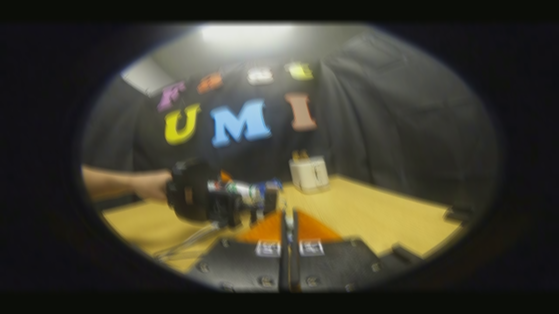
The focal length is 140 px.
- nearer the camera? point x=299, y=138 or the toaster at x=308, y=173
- the toaster at x=308, y=173
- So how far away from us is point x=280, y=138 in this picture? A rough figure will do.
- 788 millimetres
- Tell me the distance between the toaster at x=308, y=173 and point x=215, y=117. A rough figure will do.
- 695 millimetres
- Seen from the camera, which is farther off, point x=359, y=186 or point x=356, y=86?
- point x=356, y=86
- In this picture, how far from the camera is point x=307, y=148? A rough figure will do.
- 799 millimetres
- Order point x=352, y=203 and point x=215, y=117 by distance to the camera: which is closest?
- point x=352, y=203
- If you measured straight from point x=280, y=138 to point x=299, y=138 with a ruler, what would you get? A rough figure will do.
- 113 millimetres
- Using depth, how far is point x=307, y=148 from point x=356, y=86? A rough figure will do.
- 556 millimetres
